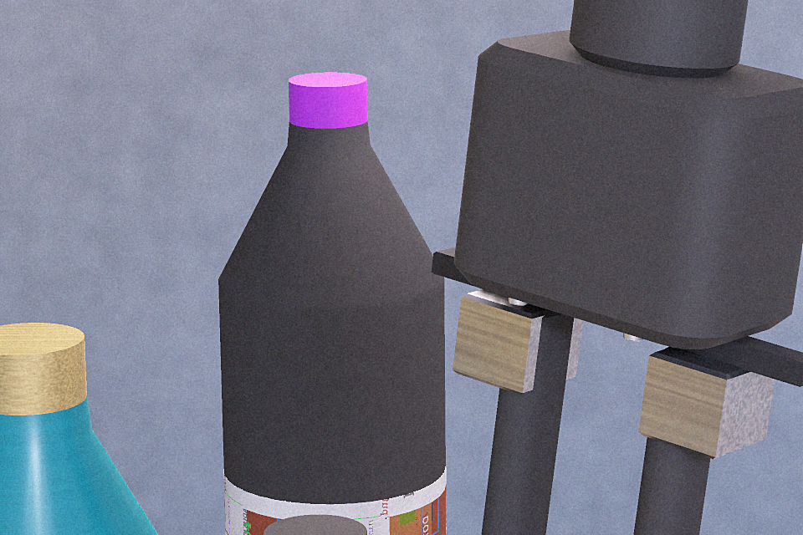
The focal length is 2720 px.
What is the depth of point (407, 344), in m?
1.031
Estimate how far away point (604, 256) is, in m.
0.642
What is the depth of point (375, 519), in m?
1.040
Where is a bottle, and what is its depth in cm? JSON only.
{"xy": [332, 337], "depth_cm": 101.9}
